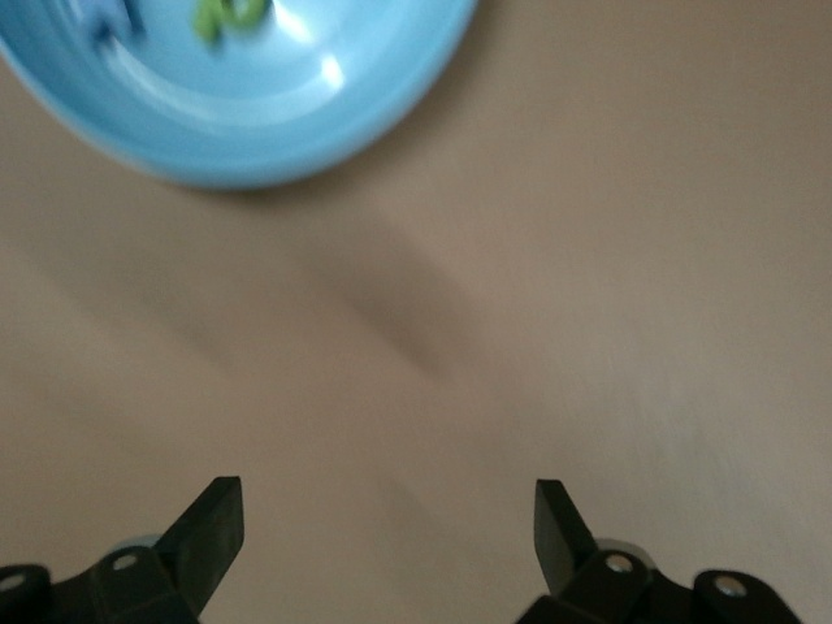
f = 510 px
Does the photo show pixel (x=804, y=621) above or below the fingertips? below
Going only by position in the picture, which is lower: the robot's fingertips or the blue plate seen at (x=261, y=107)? the robot's fingertips
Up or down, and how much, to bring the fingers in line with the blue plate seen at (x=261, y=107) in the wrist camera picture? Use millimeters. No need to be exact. 143 up
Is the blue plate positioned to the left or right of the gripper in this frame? left
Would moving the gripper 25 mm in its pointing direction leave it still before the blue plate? yes
